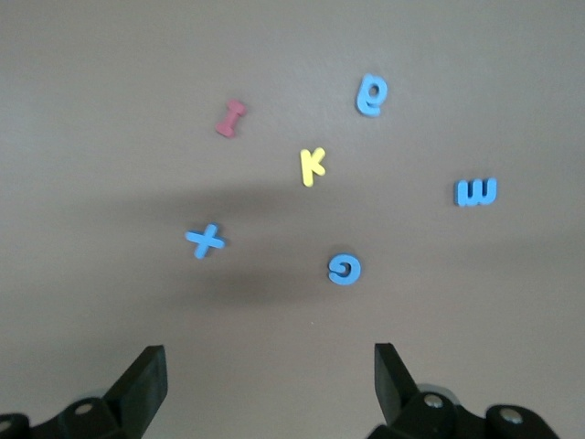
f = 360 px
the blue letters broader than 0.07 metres No
